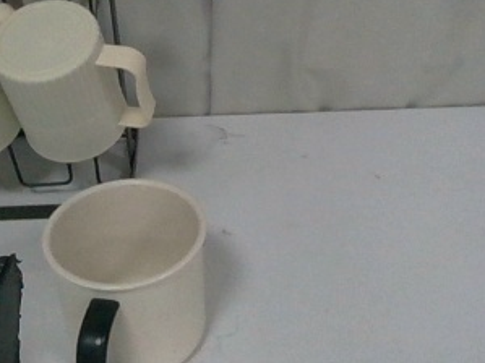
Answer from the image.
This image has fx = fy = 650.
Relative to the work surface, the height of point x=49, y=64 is 15.0 cm.
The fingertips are 26.2 cm off the work surface.
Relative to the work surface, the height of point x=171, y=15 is 11.6 cm.
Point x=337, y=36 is 8.9 cm above the work surface.
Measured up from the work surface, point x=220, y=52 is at 7.8 cm.
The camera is 33.3 cm above the work surface.
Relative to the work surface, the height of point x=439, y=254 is 0.0 cm.
